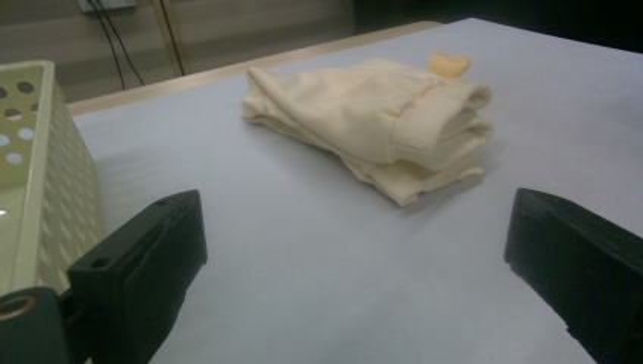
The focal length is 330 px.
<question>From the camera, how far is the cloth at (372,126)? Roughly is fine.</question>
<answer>Somewhere near 21 cm.</answer>
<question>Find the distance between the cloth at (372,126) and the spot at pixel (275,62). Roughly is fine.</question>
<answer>About 34 cm apart.</answer>
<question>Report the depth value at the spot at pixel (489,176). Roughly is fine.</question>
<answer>Its depth is about 24 cm.</answer>
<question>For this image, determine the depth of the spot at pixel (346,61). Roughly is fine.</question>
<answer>Close to 44 cm.</answer>
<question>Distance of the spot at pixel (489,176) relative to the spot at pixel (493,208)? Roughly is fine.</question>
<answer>Just about 4 cm.</answer>
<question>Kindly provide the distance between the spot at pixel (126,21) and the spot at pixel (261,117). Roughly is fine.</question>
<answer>Somewhere around 123 cm.</answer>
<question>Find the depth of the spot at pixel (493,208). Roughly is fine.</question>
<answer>The depth is 22 cm.</answer>
